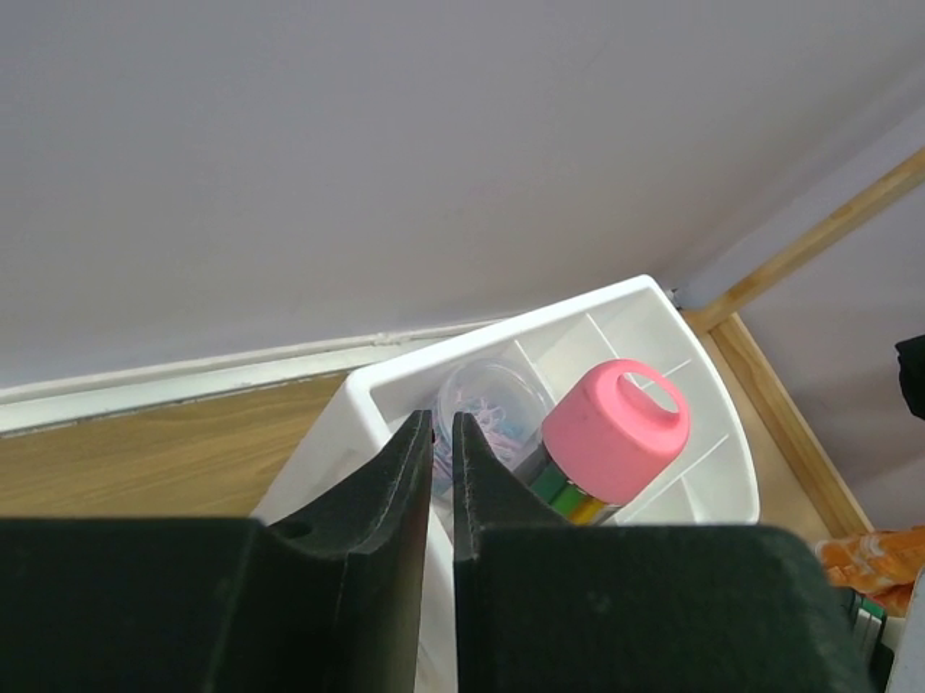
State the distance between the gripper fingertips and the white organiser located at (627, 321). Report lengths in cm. about 25.2 centimeters
